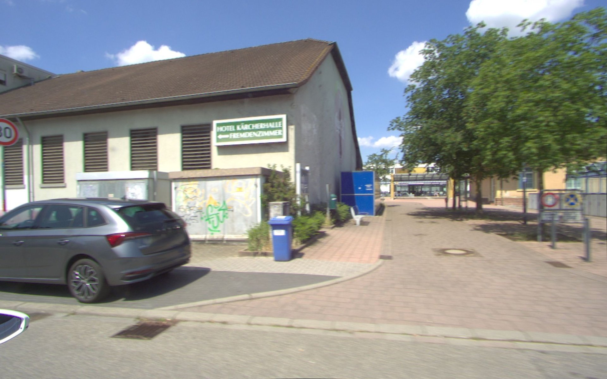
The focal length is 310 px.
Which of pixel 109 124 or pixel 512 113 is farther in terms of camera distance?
pixel 109 124

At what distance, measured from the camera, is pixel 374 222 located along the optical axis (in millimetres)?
15067

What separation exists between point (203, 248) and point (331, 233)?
14.1 ft

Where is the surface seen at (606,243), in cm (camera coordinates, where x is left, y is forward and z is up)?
(-829, 850, -128)

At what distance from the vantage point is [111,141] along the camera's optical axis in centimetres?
1290

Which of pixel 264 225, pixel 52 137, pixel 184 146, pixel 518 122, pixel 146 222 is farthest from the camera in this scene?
pixel 52 137

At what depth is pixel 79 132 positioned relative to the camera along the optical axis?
1345cm

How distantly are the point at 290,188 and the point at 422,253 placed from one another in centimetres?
402

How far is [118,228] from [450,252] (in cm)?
716

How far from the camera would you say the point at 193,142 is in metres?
12.0

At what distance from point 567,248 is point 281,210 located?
7.34 meters

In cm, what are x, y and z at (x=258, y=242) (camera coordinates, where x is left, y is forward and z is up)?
(113, 775, -112)

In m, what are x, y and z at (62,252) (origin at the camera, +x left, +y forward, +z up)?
(3.50, 4.50, -0.80)

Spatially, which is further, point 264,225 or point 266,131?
point 266,131

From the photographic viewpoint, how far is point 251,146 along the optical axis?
37.2 ft

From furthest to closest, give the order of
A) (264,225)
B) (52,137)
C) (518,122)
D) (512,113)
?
(52,137) → (518,122) → (512,113) → (264,225)

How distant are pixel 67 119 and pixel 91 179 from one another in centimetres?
523

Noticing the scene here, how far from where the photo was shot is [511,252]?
7618 mm

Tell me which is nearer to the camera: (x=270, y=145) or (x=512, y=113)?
(x=512, y=113)

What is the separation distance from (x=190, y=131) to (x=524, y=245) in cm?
1161

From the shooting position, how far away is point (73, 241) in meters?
4.42

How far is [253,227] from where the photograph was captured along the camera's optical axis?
883 centimetres

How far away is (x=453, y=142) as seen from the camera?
1366 cm
